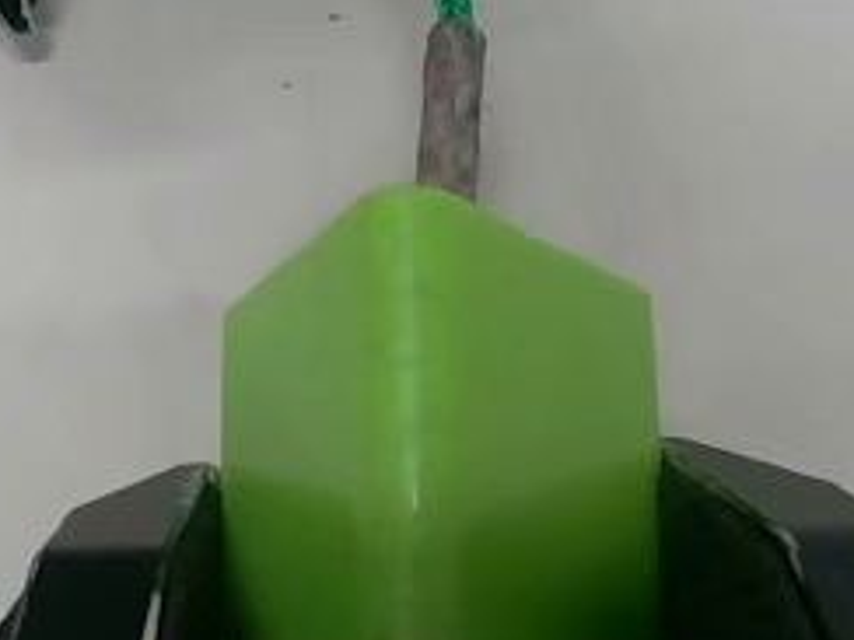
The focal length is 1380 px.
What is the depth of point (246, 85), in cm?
11.8
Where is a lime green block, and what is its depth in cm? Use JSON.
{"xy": [435, 379], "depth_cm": 8.2}
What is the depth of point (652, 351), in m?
0.095
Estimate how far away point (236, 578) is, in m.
0.093
